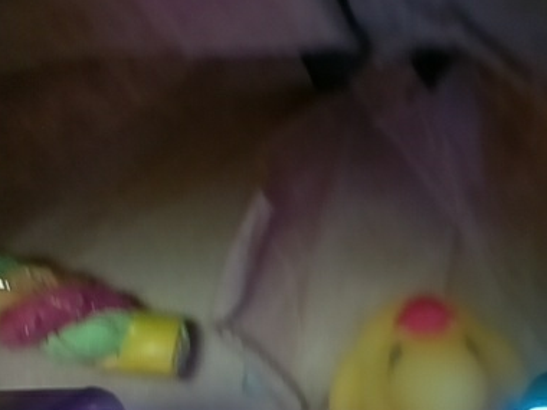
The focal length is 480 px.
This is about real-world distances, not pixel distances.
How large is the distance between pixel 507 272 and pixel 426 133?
0.036 meters

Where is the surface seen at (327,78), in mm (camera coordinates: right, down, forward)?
(13, -30, 115)

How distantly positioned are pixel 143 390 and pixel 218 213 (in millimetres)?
43

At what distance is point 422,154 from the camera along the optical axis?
10.5 centimetres

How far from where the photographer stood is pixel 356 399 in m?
0.087

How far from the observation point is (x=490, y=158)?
0.102 m

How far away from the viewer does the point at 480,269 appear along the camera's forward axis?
10.0 cm

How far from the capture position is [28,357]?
4.14 inches

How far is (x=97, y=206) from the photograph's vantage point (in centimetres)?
11.3

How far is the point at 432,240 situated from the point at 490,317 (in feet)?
0.068

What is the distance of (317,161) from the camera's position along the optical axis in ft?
0.354

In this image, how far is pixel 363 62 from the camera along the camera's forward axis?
0.113 meters

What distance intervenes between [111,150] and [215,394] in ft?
0.200

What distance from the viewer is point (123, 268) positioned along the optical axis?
11.0 cm

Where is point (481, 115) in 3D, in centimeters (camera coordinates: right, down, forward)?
(4.6, -2.0, 10.4)

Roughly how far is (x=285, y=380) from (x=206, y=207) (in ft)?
0.141

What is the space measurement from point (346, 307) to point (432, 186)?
0.033 meters

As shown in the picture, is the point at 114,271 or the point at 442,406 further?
the point at 114,271

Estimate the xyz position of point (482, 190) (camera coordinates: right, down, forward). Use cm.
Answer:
(4.6, -0.3, 10.2)

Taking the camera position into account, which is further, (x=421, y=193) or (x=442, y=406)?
(x=421, y=193)
